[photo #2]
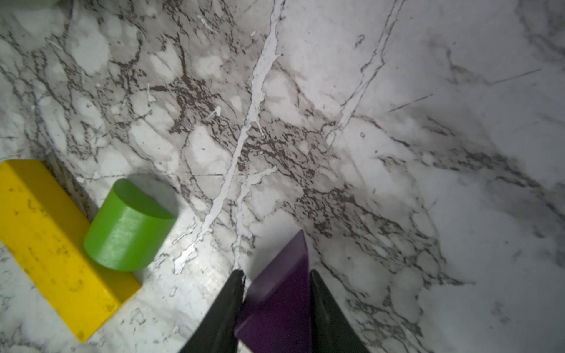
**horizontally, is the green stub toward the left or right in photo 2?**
Left

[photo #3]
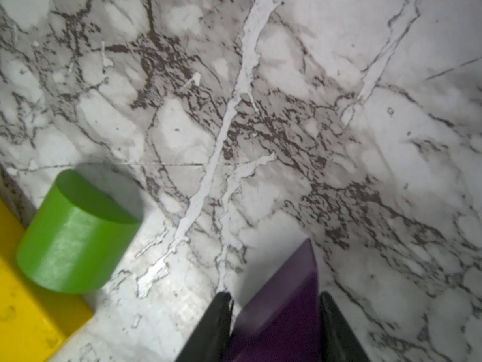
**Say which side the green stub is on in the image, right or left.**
Left

